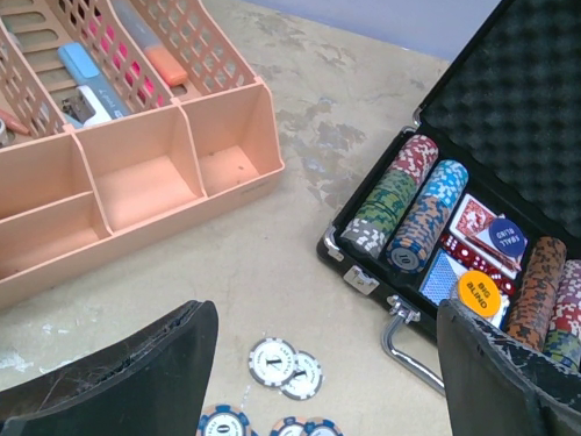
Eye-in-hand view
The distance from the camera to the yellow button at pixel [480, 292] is forty-seven centimetres.
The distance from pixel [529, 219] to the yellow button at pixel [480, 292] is fourteen centimetres.
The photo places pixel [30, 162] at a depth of thirty-five centimetres.
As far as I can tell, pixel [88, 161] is thirty-nine centimetres from the camera.
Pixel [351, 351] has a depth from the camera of forty-three centimetres.
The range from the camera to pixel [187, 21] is forty-nine centimetres.
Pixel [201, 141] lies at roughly forty-six centimetres from the camera.
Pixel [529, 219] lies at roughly fifty-four centimetres from the camera.
